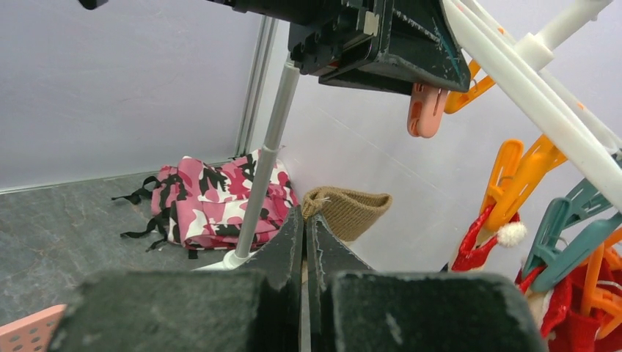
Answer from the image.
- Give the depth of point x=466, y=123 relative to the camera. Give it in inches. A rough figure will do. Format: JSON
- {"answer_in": 20}
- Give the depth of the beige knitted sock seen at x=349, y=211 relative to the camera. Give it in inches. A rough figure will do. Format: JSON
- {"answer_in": 6}
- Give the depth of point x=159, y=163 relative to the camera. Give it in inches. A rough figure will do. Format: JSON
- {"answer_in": 32}
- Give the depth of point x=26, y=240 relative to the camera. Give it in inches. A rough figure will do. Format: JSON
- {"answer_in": 20}
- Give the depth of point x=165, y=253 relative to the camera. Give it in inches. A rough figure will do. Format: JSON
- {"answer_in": 22}
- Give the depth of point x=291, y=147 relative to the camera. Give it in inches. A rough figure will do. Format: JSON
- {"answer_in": 32}
